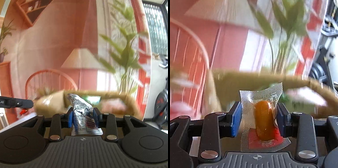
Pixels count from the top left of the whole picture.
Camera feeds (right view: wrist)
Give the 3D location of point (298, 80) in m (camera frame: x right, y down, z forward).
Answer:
(0.119, -0.007, 0.436)

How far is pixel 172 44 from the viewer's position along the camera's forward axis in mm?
428

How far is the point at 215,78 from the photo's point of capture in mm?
364

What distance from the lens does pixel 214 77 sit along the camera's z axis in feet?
1.186

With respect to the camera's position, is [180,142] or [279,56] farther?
[279,56]

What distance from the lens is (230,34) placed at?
506 mm

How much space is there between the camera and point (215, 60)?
1.725ft

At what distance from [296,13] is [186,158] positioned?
0.647 m

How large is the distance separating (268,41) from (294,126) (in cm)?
52.5

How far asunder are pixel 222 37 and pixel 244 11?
11.1 centimetres

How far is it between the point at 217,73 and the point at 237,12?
23.2 centimetres

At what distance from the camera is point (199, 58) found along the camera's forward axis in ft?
1.616

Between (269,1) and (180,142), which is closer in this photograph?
(180,142)

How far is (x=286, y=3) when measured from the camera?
21.83 inches

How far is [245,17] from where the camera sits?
1.647ft

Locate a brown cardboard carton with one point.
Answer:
(320,91)

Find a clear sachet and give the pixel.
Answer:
[261,112]

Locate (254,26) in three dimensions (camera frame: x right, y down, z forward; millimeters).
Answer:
(3, -195, 536)
